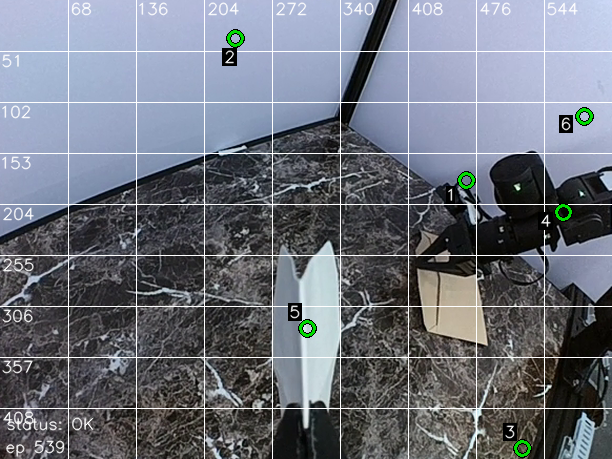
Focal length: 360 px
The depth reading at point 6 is 55.0 cm.
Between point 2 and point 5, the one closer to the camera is point 5.
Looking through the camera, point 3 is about 37.5 cm away.
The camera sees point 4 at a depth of 36.4 cm.
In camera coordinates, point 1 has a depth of 79.1 cm.
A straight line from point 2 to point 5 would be 56.5 cm long.
